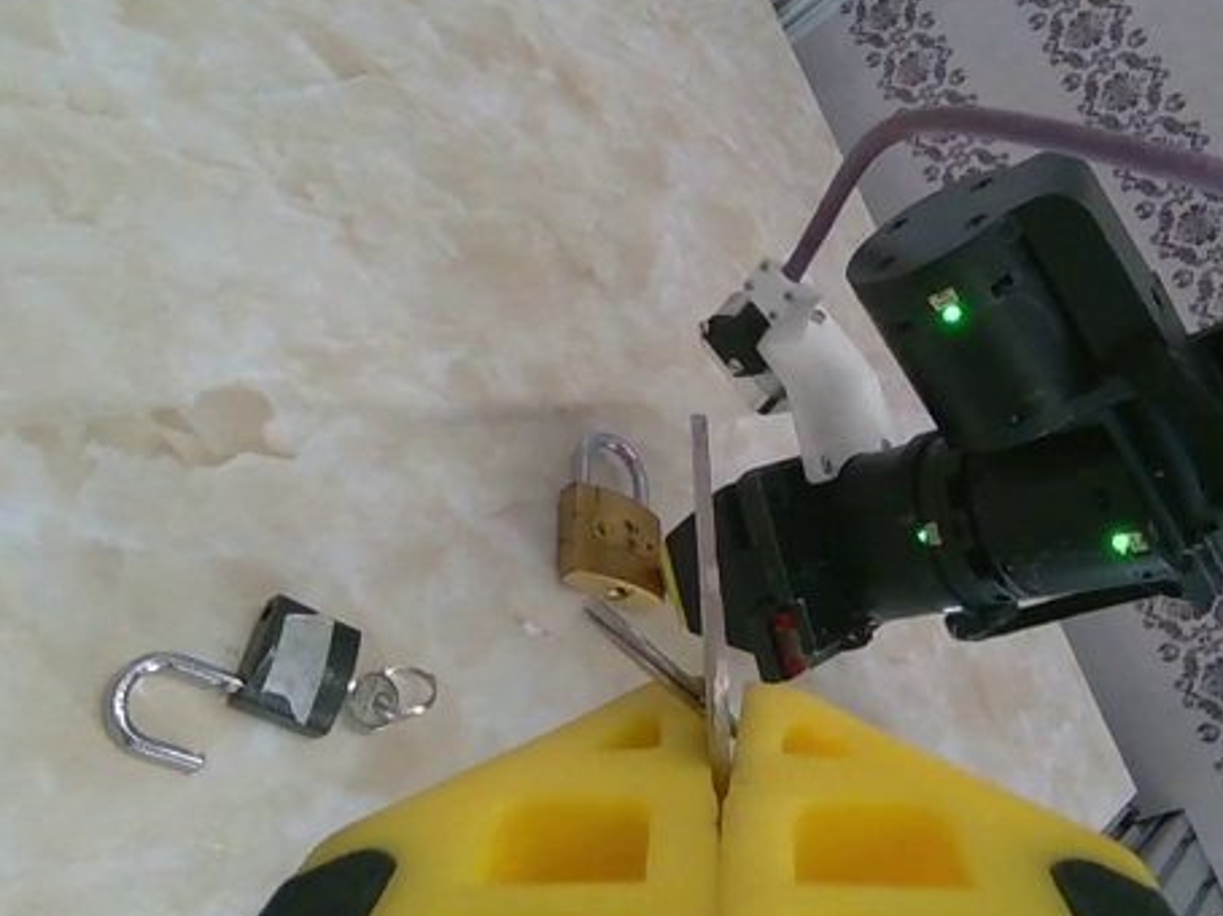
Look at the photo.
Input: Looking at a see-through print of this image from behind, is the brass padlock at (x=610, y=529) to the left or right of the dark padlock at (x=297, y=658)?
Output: Left
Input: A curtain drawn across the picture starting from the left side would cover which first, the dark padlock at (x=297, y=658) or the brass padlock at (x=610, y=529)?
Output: The dark padlock
